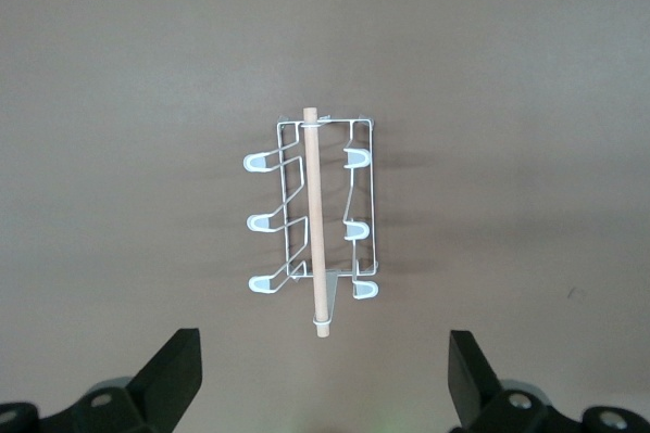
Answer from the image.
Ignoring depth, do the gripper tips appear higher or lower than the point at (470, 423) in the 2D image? Higher.
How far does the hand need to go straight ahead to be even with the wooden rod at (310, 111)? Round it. Roughly 11 in.
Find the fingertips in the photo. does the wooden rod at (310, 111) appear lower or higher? Higher.
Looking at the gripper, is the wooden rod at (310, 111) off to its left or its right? Left.
